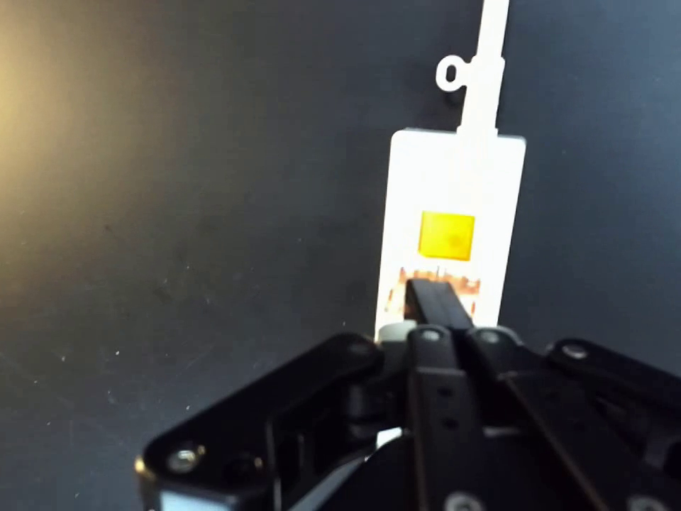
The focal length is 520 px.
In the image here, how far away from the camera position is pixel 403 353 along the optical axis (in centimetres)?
12.8

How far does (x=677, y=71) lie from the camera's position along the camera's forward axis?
0.20 meters

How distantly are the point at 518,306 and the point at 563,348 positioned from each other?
0.12 meters

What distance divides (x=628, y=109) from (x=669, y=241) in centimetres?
5.8

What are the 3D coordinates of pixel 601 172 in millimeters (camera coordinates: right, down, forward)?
(110, -35, 220)

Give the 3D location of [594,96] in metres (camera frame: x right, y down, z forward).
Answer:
(0.103, -0.065, 0.213)

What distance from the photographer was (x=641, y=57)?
205 millimetres

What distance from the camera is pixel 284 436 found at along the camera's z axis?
97 millimetres

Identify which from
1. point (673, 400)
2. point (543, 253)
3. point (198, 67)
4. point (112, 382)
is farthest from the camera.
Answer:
point (112, 382)

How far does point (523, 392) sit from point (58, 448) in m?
0.37

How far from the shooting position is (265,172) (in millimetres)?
265

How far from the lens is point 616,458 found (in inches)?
3.08

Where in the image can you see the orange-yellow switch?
[446, 235]

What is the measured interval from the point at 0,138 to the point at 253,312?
7.36 inches

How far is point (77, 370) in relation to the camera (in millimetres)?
339

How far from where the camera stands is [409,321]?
0.15 meters

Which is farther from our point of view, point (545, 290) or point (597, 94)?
point (545, 290)

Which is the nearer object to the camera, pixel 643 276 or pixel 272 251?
pixel 643 276
